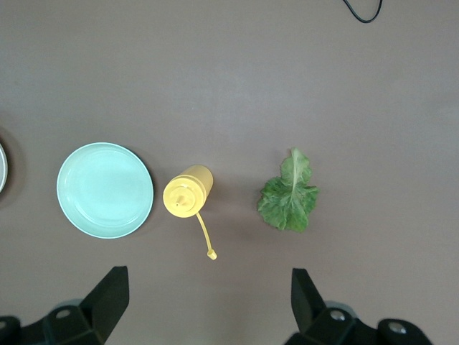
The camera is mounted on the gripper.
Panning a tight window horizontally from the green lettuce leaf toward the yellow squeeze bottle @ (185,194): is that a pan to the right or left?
left
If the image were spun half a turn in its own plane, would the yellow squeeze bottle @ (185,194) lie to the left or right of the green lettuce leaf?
right
